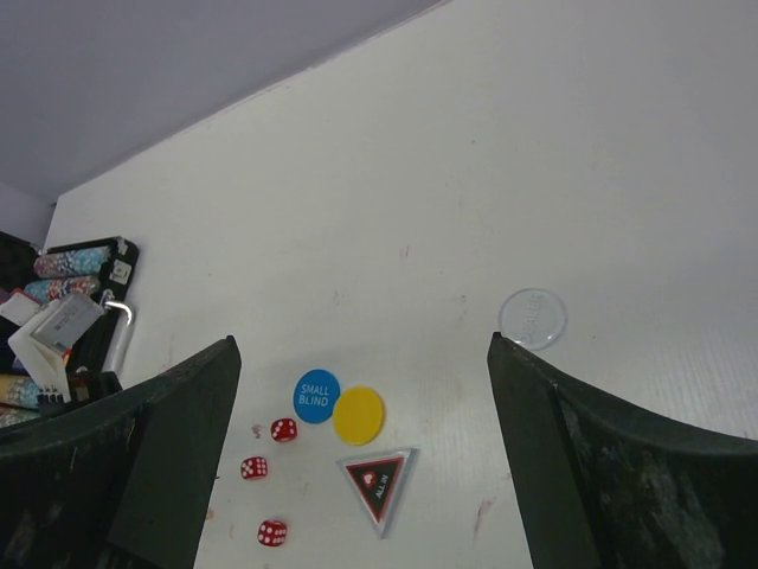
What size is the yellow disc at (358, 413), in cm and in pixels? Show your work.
Actual size ≈ 4.9 cm
Edge pixels: (358, 387), (358, 445)
Size in the image = 445 - 387 = 58 px
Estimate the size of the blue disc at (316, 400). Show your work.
Actual size ≈ 4.8 cm
Edge pixels: (316, 370), (316, 422)
Size in the image = 422 - 370 = 52 px
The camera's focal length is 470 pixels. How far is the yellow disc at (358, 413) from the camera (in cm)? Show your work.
Distance = focal length * actual size / size in the image = 470 * 4.9 / 58 = 39.7 cm
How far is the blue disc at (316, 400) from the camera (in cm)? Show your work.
Distance = focal length * actual size / size in the image = 470 * 4.8 / 52 = 43.4 cm
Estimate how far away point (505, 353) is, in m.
0.130
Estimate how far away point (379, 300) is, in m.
0.442
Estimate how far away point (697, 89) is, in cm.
37.2
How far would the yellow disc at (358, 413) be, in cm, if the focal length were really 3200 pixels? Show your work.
Distance = focal length * actual size / size in the image = 3200 * 4.9 / 58 = 270.3 cm
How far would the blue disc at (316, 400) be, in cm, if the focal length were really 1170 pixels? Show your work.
Distance = focal length * actual size / size in the image = 1170 * 4.8 / 52 = 108.0 cm
